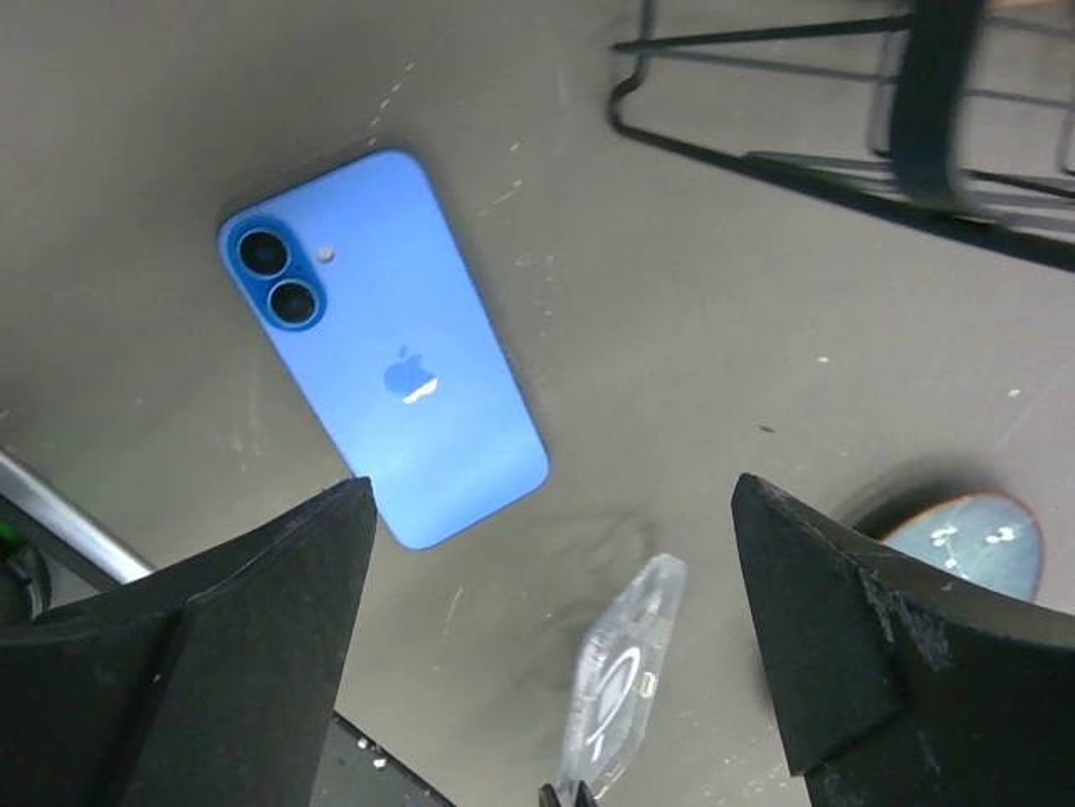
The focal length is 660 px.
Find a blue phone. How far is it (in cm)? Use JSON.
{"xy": [348, 269], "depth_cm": 21.9}
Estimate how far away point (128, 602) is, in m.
0.077
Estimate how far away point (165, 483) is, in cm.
22.8
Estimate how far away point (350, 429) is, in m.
0.240
